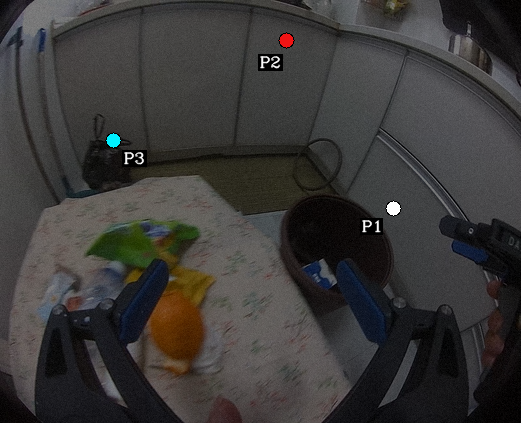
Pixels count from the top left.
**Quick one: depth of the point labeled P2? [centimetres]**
59.8 cm.

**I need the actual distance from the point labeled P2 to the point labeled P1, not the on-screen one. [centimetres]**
75.8 cm.

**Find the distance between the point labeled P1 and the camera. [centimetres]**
55.6 cm.

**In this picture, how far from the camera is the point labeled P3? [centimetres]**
60.7 cm.

